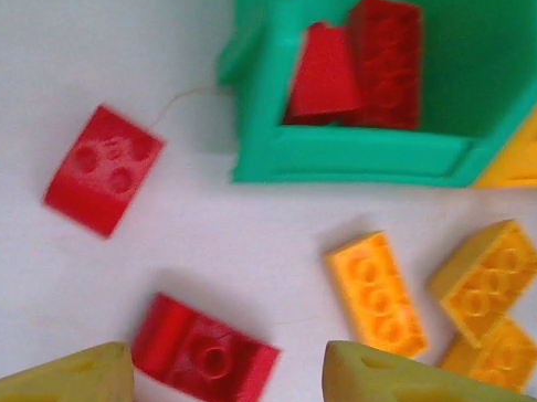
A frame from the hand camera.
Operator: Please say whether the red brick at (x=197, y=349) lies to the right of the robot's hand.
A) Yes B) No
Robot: B) No
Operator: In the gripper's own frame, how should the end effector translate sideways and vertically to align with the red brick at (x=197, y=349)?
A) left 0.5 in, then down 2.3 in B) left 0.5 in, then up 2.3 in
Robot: A) left 0.5 in, then down 2.3 in
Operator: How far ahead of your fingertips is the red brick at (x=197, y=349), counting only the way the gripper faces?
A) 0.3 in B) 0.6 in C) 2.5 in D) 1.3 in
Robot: C) 2.5 in
